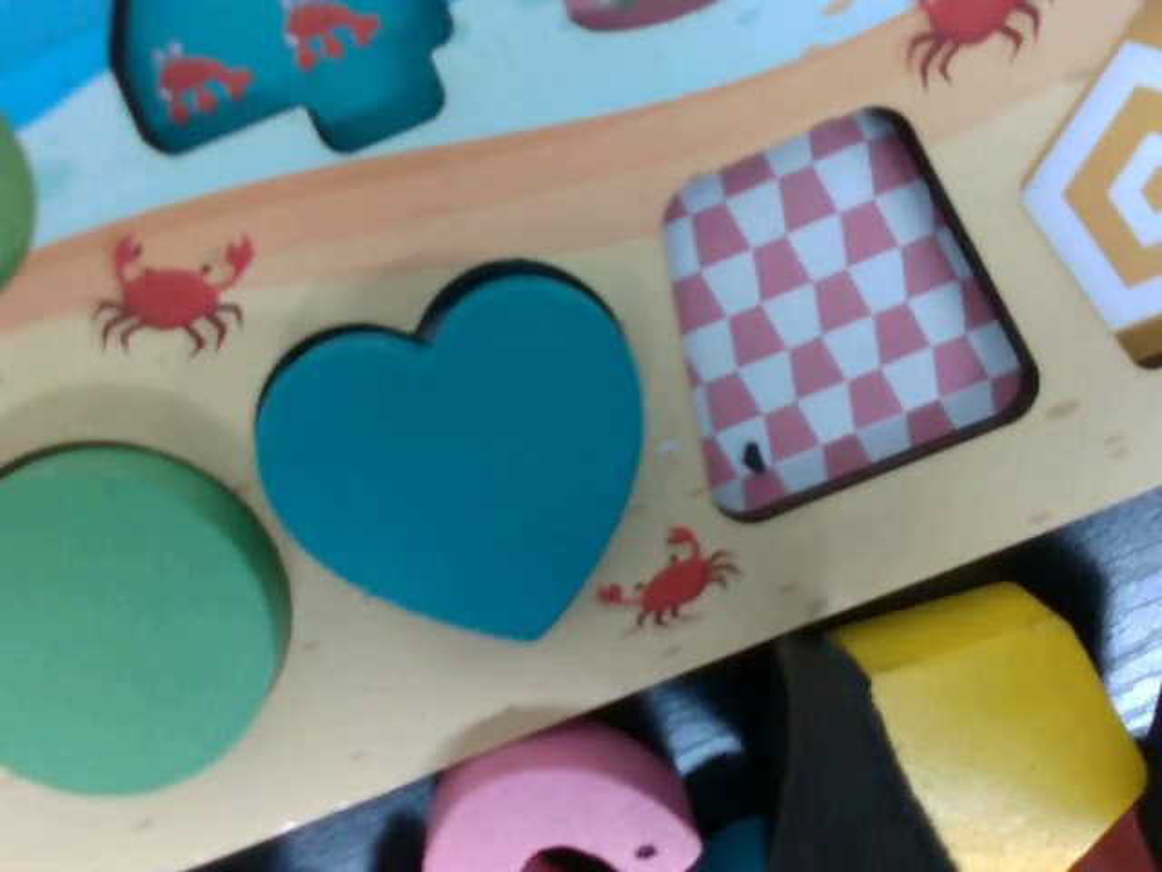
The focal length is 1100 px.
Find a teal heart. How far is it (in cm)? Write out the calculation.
Position in the image: (452, 455)
Opposite edges: (281, 367), (628, 495)
Apparent span = √((628 - 281)² + (495 - 367)²) = 370 px
Actual span ≈ 3.4 cm
Depth = focal length × actual span / apparent span = 1100 × 3.4 / 370 = 10.1 cm
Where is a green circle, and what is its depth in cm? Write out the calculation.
Position in the image: (118, 618)
Opposite edges: (145, 451), (145, 791)
Apparent span = 791 - 451 = 340 px
Actual span ≈ 3.3 cm
Depth = focal length × actual span / apparent span = 1100 × 3.3 / 340 = 10.7 cm
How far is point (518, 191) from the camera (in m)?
0.10
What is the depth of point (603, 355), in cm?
10.1
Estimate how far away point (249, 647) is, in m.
0.11
